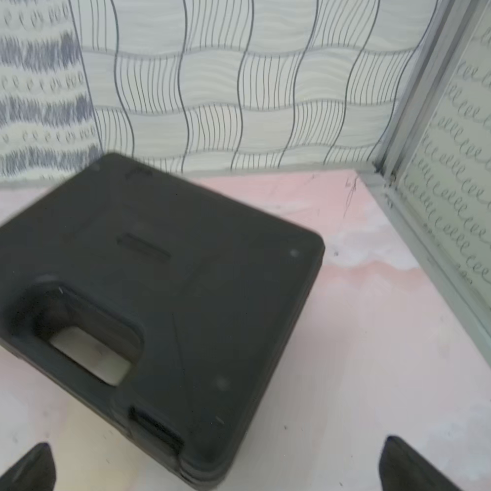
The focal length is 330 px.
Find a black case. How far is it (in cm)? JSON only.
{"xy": [136, 256], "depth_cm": 24.1}
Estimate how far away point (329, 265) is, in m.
0.330
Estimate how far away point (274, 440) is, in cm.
22.6
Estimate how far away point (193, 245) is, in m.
0.249
